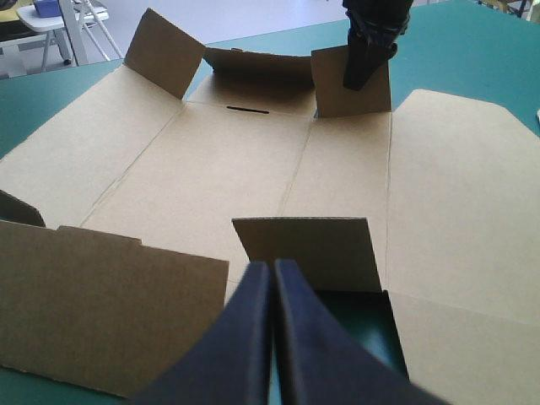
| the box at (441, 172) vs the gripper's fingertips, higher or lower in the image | higher |
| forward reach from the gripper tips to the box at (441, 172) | 323 mm |
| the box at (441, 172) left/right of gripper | right |
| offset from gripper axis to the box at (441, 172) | right by 190 mm / down by 79 mm |
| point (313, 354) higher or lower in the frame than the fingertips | lower |
